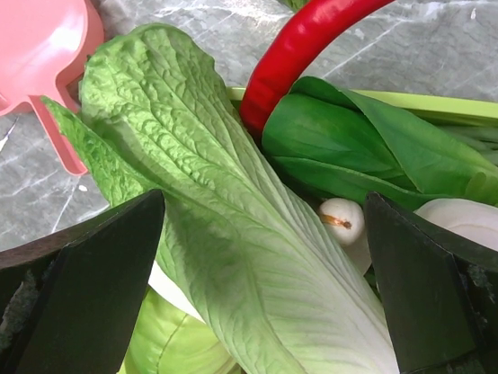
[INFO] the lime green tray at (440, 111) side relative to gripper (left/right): Right.
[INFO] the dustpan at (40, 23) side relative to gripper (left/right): Left.
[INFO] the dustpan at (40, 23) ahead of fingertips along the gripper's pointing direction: 0.20 meters.
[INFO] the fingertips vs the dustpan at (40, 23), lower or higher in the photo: Lower.
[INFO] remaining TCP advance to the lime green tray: 0.07 meters.
